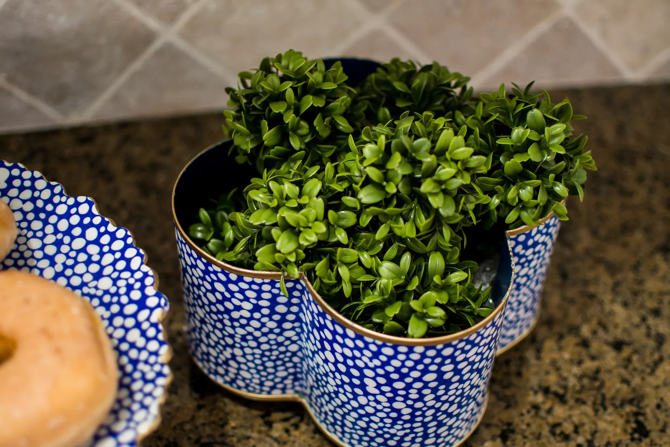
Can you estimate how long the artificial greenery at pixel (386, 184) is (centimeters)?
~24.0 cm.
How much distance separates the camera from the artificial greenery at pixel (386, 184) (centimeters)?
~50.7 cm.
